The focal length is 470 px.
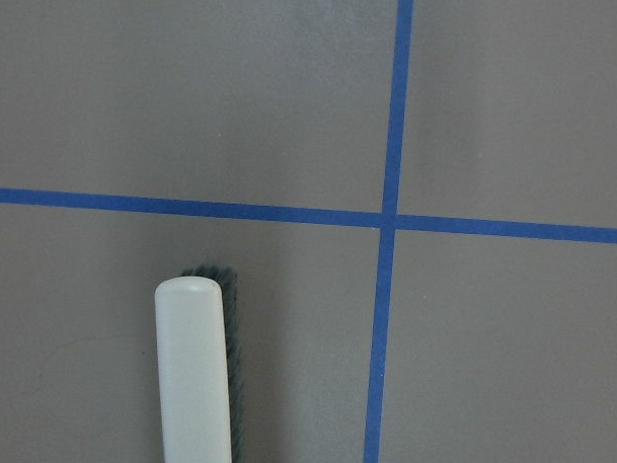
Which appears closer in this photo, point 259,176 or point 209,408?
point 209,408

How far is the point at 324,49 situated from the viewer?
1.000ft

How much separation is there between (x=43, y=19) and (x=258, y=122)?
0.521ft

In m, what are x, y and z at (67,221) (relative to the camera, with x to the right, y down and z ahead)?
(-0.162, -0.007, 0.317)

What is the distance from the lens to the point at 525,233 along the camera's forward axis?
305mm

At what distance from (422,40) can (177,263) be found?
0.218m

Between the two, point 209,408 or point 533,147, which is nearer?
point 209,408

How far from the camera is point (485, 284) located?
308mm

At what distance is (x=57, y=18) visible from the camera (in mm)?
310

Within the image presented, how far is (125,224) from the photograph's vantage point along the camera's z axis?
12.43 inches

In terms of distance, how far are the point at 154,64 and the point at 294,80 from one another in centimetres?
9.3

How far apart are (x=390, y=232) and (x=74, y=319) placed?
22.1 centimetres

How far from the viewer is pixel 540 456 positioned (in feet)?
1.024

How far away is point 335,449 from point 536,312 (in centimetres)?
16.2

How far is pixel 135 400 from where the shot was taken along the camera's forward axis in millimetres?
321

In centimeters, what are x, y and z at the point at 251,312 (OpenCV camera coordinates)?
(-3.8, 5.4, 31.5)

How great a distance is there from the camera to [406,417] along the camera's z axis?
1.031 ft

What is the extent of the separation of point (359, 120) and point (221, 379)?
183 mm

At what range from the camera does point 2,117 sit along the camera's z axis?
315 millimetres

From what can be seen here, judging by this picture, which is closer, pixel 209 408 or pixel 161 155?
pixel 209 408

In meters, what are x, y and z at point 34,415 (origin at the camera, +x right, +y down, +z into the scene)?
(-0.188, 0.127, 0.324)
